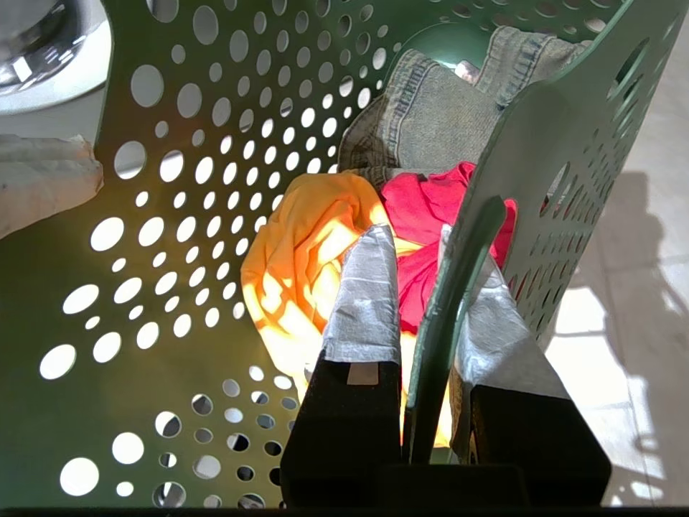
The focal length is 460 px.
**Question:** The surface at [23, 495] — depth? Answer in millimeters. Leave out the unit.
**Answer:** 192

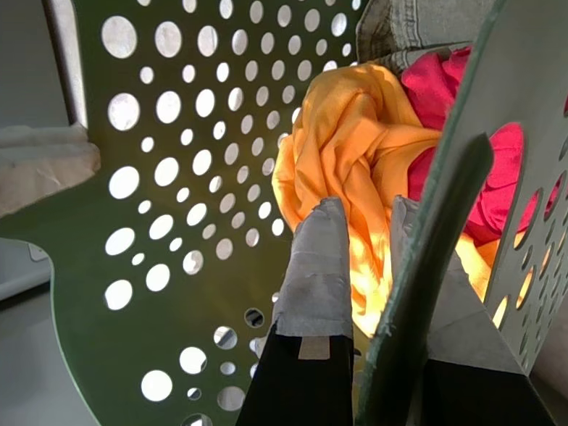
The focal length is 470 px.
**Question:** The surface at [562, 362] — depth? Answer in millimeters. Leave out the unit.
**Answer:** 573

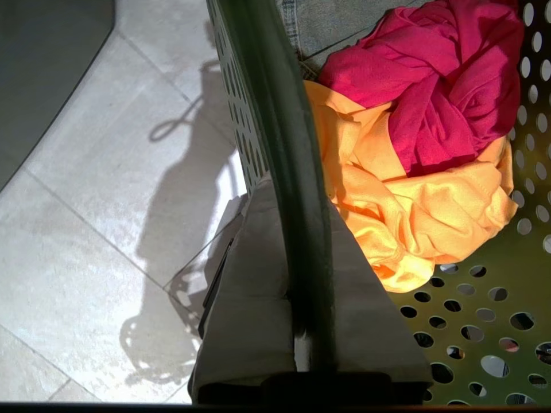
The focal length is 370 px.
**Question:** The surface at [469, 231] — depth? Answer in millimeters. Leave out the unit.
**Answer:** 281

